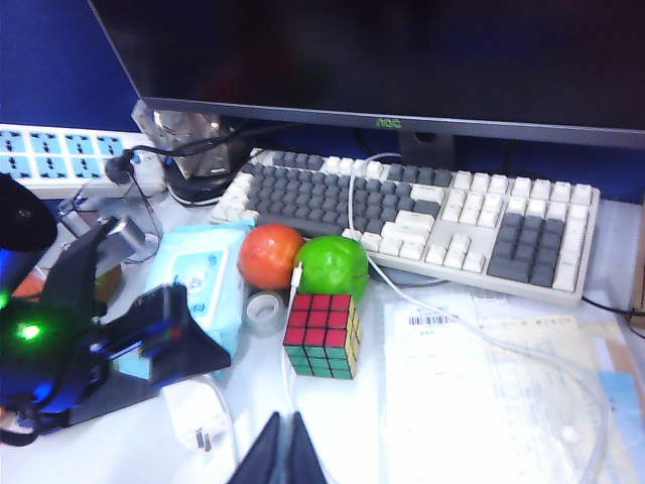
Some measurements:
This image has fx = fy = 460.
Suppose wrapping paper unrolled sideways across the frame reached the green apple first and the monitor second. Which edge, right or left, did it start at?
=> left
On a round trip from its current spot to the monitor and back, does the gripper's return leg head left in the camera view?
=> yes
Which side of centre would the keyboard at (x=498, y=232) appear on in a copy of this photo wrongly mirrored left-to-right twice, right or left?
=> right
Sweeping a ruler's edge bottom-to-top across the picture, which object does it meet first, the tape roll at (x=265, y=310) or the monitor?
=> the tape roll
